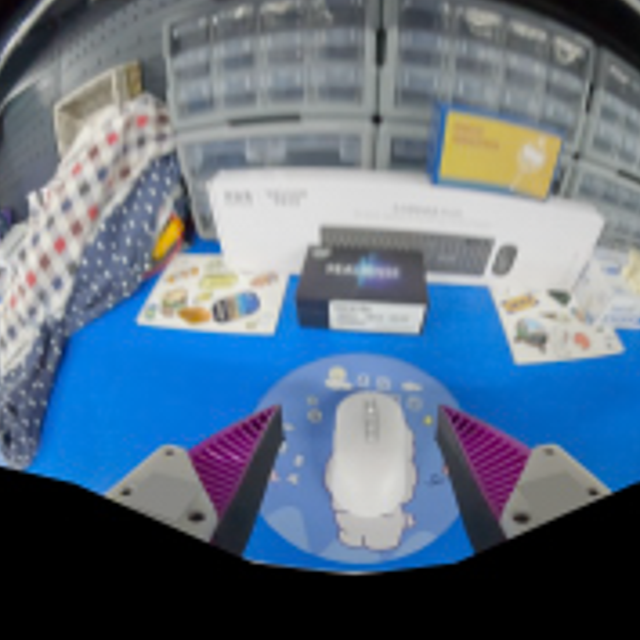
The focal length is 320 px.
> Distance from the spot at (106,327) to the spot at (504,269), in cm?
Around 57.2 cm, point to point.
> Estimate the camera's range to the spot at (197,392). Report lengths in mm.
I'd estimate 322 mm.
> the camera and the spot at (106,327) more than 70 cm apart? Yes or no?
No
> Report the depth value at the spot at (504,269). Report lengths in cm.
About 37.2 cm.
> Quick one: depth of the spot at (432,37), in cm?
22.3 cm or so.
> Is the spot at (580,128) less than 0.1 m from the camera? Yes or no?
No
